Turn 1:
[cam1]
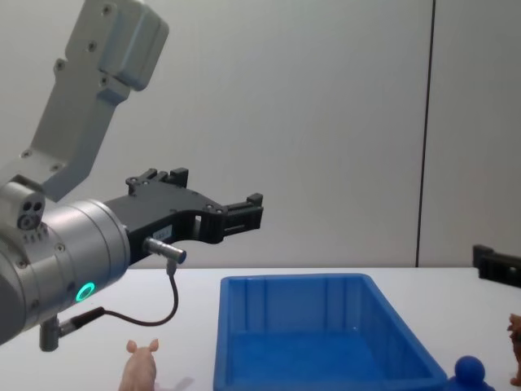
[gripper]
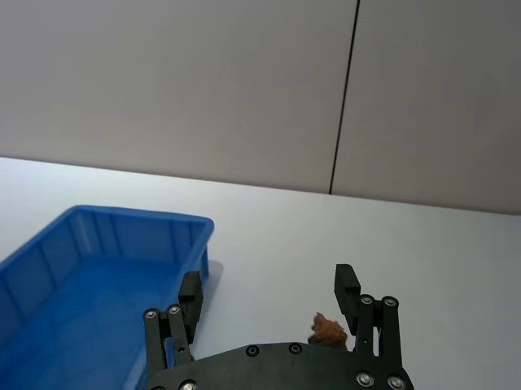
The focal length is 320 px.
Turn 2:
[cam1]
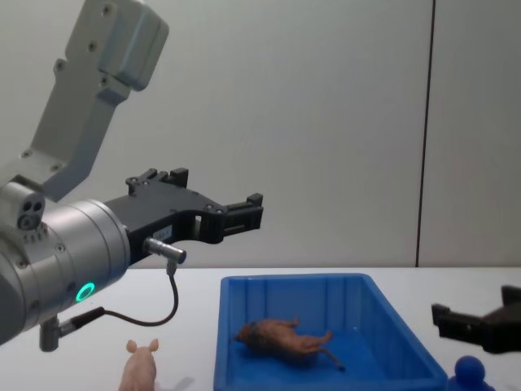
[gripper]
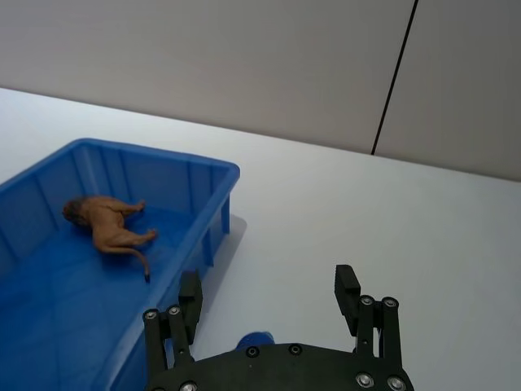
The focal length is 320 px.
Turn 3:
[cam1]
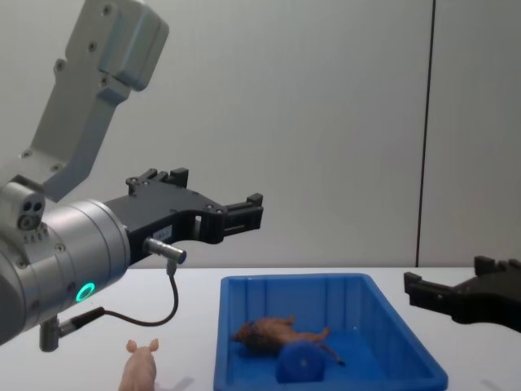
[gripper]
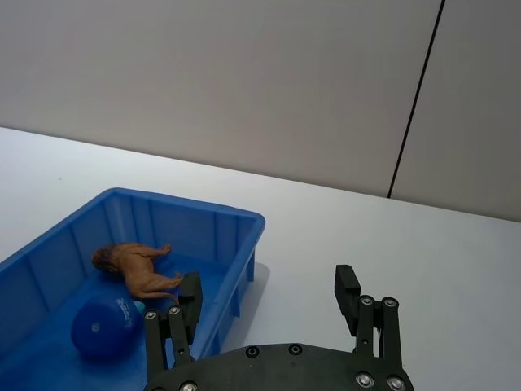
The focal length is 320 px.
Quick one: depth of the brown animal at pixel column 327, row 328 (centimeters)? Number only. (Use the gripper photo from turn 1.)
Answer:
23.8
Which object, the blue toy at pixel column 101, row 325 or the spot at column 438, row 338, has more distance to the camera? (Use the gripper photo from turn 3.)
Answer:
spot at column 438, row 338
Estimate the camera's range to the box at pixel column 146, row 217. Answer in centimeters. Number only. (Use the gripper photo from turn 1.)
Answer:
36.8
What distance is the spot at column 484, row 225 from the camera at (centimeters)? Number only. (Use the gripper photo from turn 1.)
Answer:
50.0
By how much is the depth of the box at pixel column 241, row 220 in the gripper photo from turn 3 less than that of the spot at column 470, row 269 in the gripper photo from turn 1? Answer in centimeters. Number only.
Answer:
10.1
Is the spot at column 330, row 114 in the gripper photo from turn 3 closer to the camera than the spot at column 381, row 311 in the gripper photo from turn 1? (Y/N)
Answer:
N
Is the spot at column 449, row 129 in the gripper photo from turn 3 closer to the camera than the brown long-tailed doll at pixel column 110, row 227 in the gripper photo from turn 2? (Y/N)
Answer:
N
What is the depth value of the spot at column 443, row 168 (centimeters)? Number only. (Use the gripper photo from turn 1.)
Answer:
52.0
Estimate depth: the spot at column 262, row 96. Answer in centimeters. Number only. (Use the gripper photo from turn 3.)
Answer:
49.6
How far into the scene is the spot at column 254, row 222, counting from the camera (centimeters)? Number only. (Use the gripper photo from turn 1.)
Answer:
48.6
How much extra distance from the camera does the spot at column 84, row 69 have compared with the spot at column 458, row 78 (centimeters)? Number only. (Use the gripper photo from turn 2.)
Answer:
14.4
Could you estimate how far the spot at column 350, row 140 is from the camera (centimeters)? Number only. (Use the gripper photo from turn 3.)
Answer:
48.9
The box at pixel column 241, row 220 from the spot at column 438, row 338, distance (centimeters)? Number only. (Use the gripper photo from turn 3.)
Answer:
21.1
